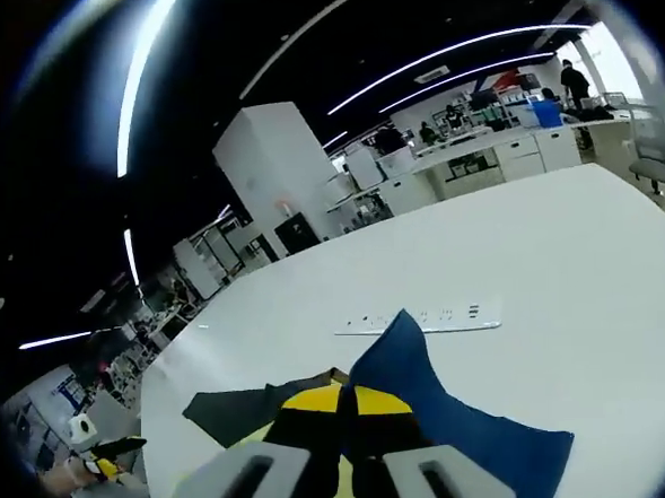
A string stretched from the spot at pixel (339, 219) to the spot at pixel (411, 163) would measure 121 cm.
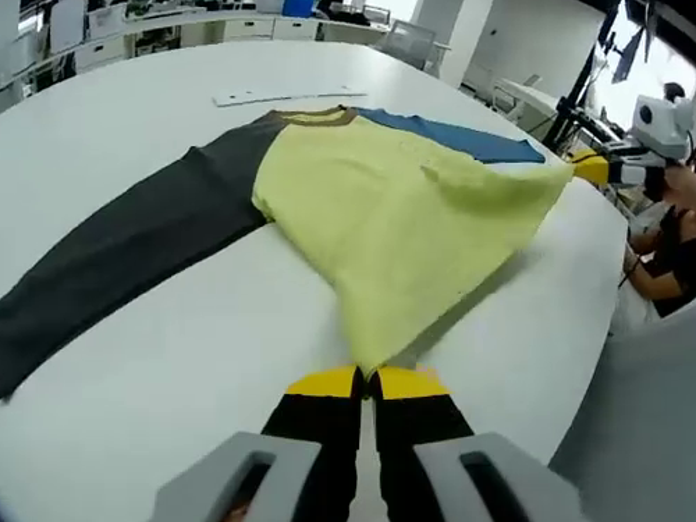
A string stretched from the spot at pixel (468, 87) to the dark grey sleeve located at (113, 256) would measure 541 cm.
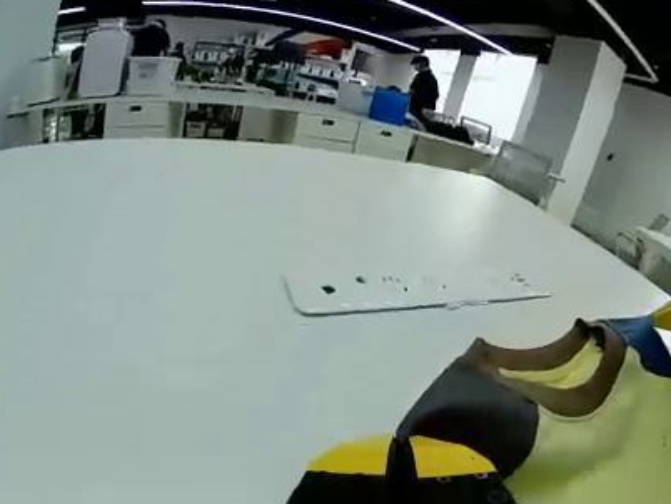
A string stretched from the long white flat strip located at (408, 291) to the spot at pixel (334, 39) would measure 661 cm.
